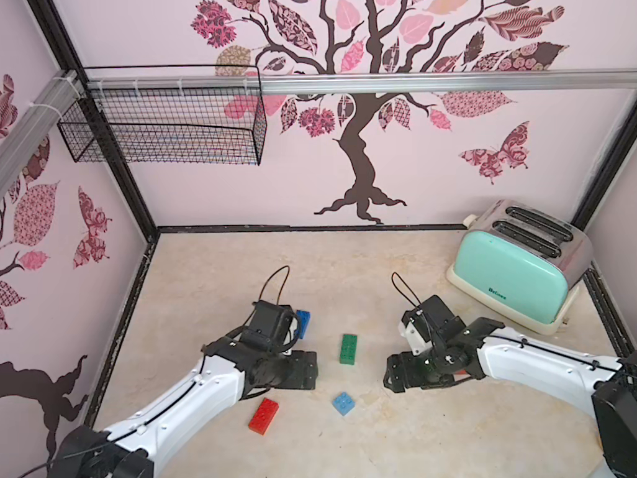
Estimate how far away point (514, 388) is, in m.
0.947
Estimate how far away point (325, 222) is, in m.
1.270
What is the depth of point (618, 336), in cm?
107.2
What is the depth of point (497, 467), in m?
0.841
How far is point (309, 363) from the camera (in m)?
0.798
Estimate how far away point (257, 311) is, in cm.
69.7
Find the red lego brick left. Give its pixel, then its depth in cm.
(261, 421), 88.0 cm
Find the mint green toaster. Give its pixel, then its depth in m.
(529, 265), 0.925 m
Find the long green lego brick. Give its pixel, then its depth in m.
(349, 345), 0.991 m
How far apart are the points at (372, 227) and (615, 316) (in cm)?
65.8
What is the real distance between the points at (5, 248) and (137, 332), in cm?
34.3
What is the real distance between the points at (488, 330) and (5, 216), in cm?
79.6
